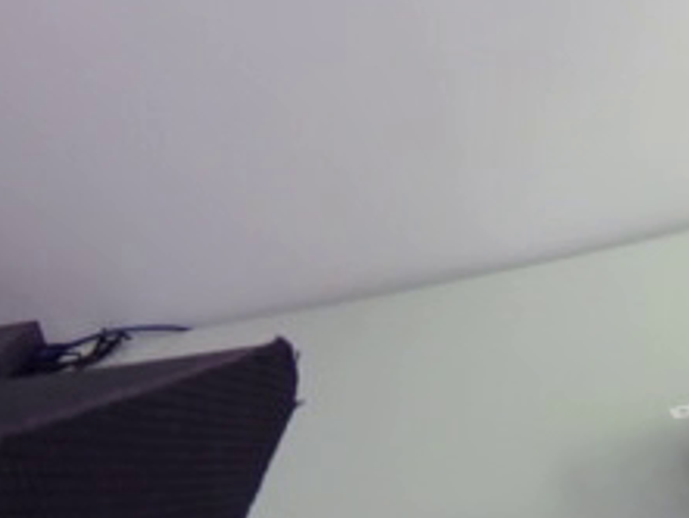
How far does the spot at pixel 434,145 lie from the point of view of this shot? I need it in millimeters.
792 millimeters.
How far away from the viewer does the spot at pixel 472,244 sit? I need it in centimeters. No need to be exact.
82 centimeters.
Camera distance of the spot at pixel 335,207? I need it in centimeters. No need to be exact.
82 centimeters.
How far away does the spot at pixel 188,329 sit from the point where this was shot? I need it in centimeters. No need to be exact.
87 centimeters.
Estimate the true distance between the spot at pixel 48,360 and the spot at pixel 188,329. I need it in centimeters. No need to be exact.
19 centimeters.
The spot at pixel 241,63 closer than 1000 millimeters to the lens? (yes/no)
Yes.
